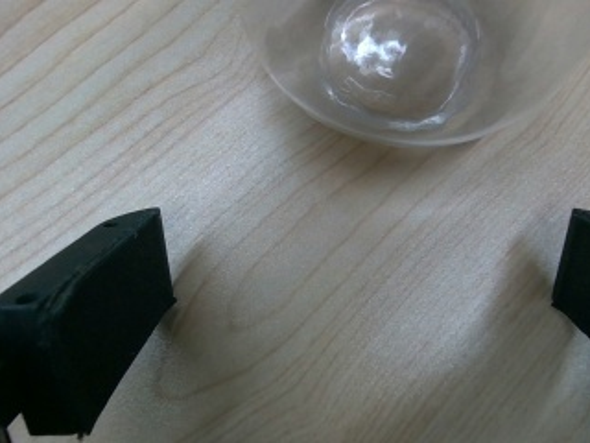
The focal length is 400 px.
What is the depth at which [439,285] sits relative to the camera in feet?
0.31

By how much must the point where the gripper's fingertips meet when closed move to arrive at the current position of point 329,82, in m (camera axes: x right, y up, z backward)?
(-0.009, 0.047, -0.001)

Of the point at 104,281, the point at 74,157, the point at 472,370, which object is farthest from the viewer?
the point at 74,157

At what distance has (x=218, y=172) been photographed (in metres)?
0.11

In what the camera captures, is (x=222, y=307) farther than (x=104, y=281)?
Yes

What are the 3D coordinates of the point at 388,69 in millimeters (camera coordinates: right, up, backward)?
(27, 44, -113)

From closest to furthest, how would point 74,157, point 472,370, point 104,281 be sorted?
1. point 104,281
2. point 472,370
3. point 74,157

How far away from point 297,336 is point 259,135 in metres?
0.05

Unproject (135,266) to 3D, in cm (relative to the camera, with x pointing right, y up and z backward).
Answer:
(-2.9, -0.8, -7.6)

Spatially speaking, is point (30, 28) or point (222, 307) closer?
point (222, 307)

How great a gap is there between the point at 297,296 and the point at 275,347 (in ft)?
0.04

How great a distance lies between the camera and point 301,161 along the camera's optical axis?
0.353ft

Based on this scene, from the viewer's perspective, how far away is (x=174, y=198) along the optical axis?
108 mm

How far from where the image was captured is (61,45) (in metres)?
0.12

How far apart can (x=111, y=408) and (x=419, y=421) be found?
0.07m

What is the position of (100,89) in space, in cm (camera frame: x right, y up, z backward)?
(-5.5, 3.8, -11.9)

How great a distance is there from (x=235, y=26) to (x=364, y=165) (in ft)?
0.19

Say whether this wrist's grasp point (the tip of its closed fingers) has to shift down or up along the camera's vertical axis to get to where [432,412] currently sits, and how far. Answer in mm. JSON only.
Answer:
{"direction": "down", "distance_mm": 36}

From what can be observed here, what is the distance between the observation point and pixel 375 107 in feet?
0.36

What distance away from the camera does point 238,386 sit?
0.09 metres

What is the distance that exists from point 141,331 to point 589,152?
0.386 feet

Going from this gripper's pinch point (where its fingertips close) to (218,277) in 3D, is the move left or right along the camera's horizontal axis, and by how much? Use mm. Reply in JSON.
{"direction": "left", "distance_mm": 38}

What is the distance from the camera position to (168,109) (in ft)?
0.38

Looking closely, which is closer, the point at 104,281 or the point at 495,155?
the point at 104,281

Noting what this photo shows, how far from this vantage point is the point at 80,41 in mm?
124

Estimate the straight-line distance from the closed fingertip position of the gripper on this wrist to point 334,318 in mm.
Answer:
25

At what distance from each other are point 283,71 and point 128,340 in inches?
3.21
